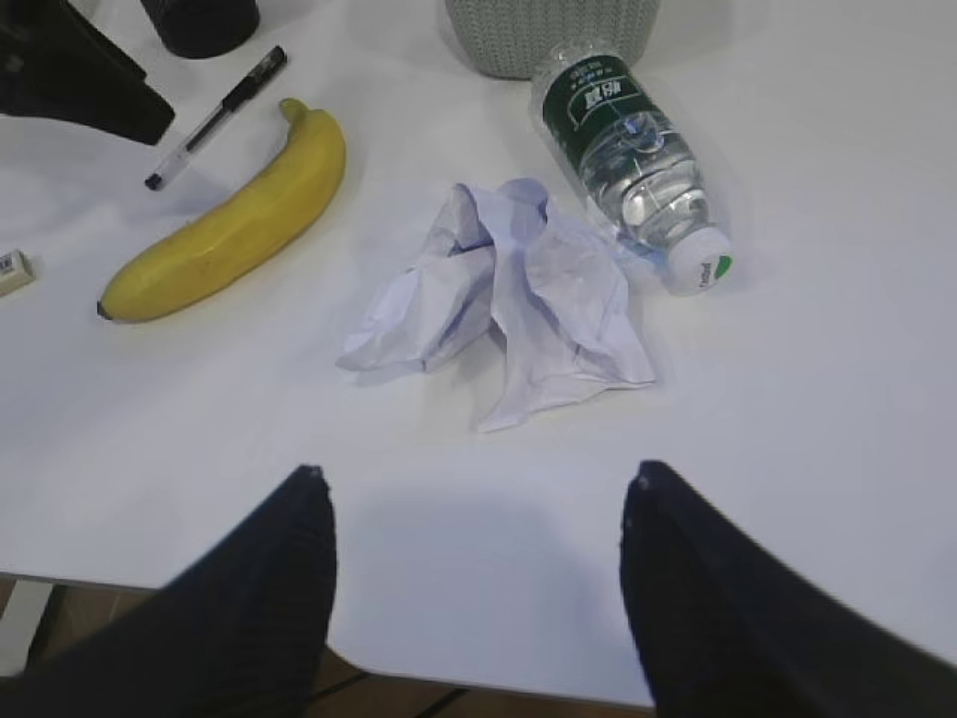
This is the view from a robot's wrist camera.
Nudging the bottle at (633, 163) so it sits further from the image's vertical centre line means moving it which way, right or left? right
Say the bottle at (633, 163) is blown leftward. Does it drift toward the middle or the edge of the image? the middle
